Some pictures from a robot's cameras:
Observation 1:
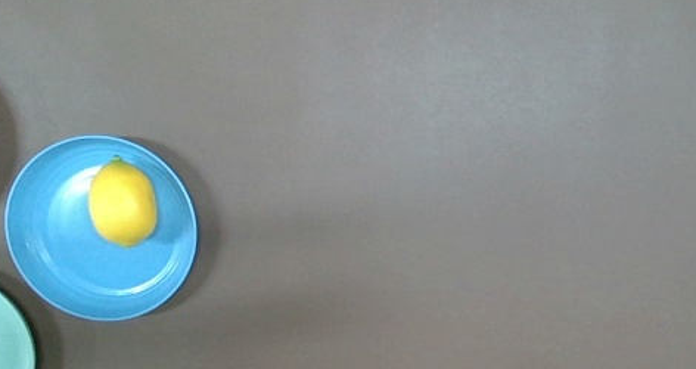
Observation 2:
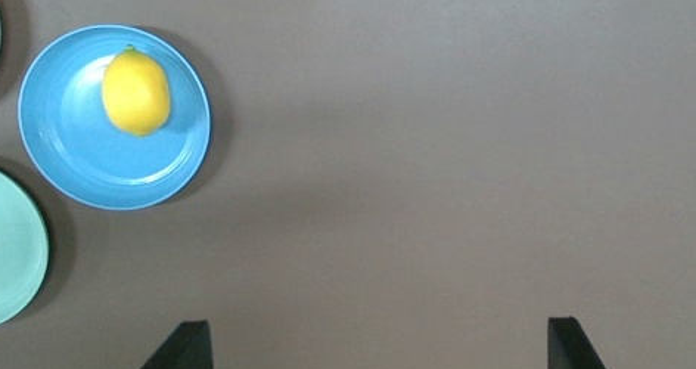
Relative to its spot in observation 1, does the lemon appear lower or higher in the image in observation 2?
higher

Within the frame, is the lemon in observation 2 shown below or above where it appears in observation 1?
above

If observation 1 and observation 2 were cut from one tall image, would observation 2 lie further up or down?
down

